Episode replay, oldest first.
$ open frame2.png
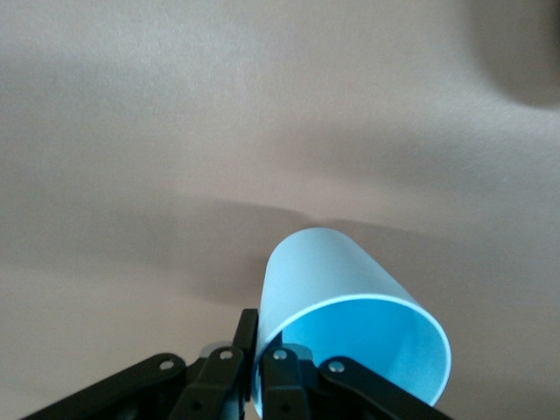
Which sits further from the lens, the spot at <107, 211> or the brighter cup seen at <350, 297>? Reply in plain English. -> The spot at <107, 211> is farther.
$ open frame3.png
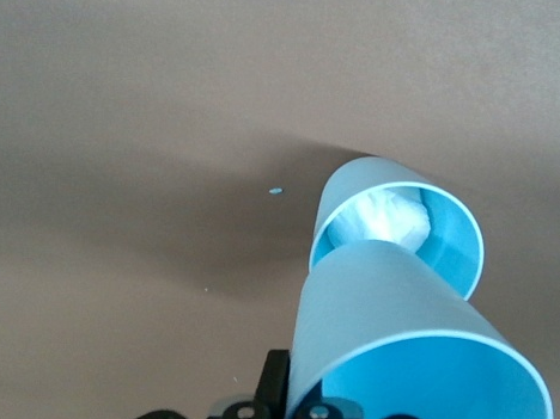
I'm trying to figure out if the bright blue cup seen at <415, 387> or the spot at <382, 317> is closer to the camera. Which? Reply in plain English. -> The spot at <382, 317> sits closer.
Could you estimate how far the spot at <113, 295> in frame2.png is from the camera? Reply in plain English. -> 25.2 cm or so.
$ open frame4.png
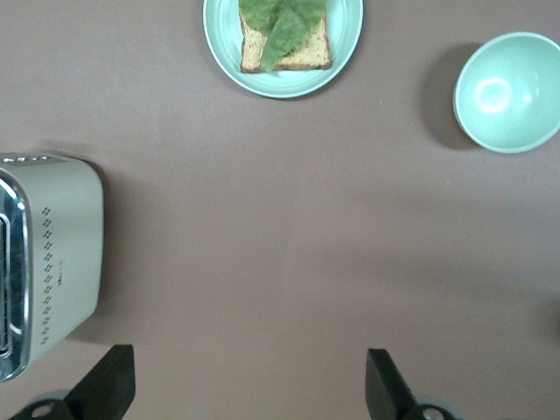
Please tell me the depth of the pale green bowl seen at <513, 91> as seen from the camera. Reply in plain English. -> Approximately 50.5 cm.
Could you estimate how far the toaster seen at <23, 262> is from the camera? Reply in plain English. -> It's 41.0 cm away.
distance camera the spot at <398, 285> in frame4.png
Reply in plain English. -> Looks like 57.0 cm.
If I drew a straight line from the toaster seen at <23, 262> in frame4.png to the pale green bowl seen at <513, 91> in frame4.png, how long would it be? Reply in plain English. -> Roughly 61.3 cm.
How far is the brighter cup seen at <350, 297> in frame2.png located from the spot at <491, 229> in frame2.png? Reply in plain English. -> About 15.7 cm apart.
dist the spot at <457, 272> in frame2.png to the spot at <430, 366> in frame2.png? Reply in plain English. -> Estimated: 11.4 cm.
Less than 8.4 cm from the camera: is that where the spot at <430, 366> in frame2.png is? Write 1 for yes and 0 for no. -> 0
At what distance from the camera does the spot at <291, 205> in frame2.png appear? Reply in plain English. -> 22.2 cm from the camera.
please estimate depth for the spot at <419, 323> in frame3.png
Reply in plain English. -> That's 11.6 cm.
